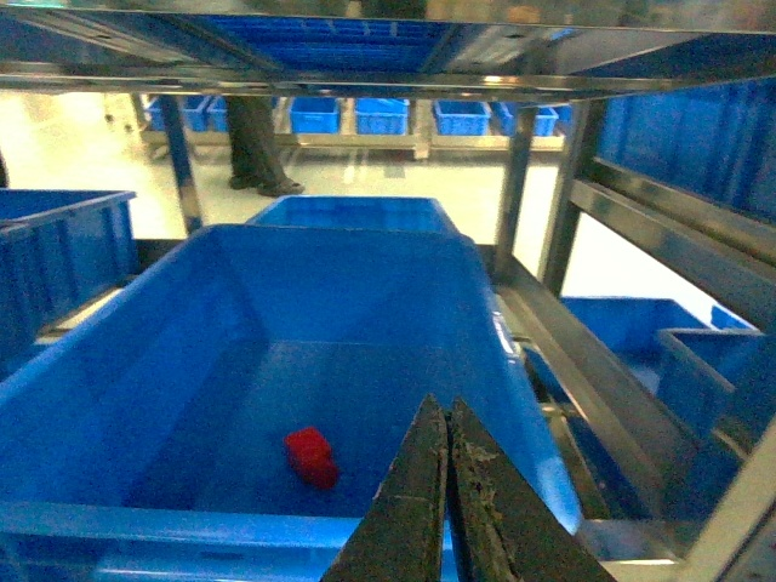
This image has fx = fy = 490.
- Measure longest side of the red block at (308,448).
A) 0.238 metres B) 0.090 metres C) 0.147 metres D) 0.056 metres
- D
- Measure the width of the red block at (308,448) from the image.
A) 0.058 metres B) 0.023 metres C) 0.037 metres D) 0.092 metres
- C
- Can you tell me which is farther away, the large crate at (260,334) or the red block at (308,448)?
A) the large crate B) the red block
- A
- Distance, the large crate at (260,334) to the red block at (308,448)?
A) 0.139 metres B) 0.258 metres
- B
